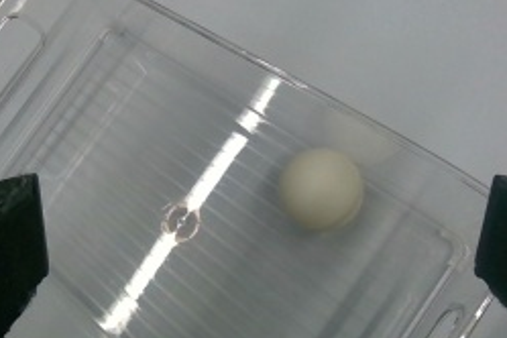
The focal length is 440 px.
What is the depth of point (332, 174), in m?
0.218
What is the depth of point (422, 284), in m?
0.219
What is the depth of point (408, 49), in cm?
24.9
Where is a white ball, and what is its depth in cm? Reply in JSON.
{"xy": [318, 182], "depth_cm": 21.7}
